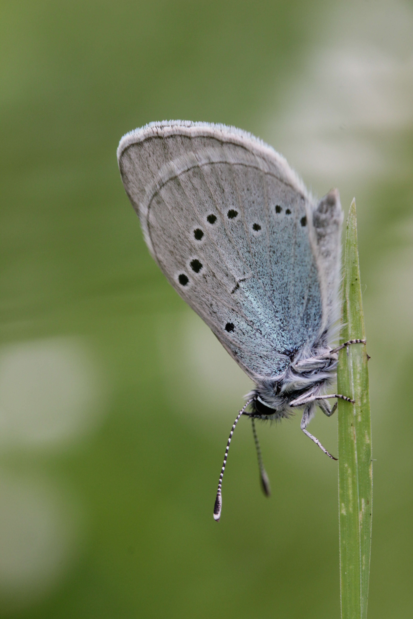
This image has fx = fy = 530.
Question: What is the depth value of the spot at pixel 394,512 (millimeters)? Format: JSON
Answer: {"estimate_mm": 31}

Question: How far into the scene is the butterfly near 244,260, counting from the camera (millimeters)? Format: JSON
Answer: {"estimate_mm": 27}

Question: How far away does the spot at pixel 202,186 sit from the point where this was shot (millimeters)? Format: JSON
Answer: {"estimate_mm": 27}

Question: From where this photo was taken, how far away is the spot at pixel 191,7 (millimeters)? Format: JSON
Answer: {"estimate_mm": 35}

